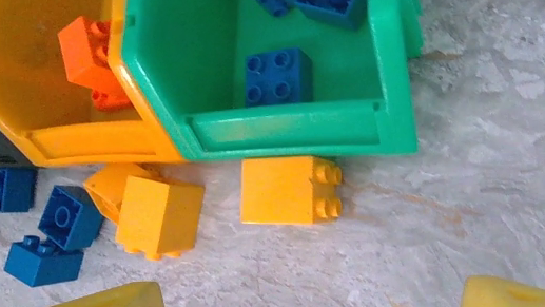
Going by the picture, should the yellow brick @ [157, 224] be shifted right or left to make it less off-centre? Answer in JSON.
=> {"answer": "right"}
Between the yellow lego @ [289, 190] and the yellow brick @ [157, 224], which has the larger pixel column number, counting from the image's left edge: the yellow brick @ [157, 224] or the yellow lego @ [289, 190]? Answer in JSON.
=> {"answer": "the yellow lego"}
